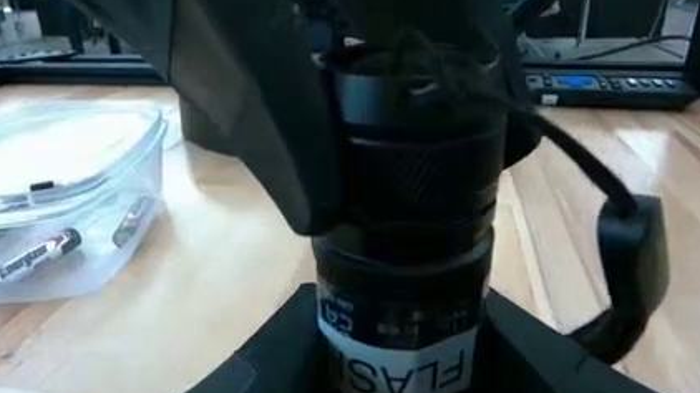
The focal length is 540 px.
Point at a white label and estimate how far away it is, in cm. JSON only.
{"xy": [393, 382], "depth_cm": 8.1}
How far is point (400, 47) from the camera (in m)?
0.072
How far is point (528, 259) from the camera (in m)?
0.228
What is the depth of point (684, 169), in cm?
31.1
